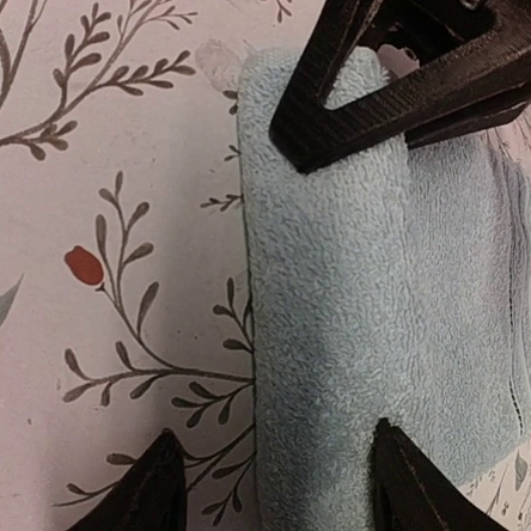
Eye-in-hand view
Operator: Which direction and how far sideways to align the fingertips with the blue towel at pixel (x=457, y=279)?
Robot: Roughly 7.7 centimetres to the right.
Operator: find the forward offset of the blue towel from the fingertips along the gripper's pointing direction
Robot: 7.8 centimetres from the fingertips.
